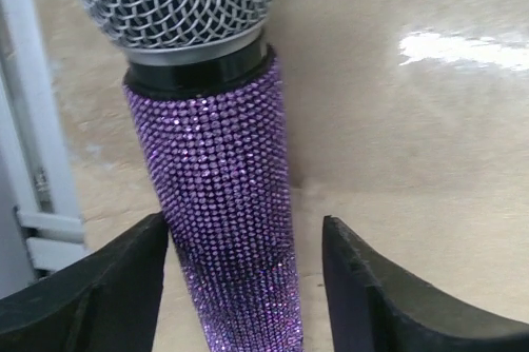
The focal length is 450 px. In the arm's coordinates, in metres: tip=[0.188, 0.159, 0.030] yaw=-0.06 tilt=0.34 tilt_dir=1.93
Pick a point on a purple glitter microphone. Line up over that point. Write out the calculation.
Purple glitter microphone: at (220, 157)
Where the gripper would land: (244, 224)
Error right in the picture ≈ 0.000 m
Error up in the picture ≈ 0.040 m
Picture right, in the arm's axes = (cos(yaw), sin(yaw)) = (cos(-0.06), sin(-0.06)) = (0.998, -0.060)
Picture up, in the arm's axes = (-sin(yaw), cos(yaw)) = (0.060, 0.998)
Move = error right × picture right + error up × picture up = 0.000 × (0.998, -0.060) + 0.040 × (0.060, 0.998) = (0.002, 0.040) m
Target = tip + move = (0.188, 0.159) + (0.002, 0.040) = (0.190, 0.199) m
Distance to move = √(0.002² + 0.040²) = 0.040 m
Already lined up (within 0.02 m)? 0.040 ≥ 0.02, so no
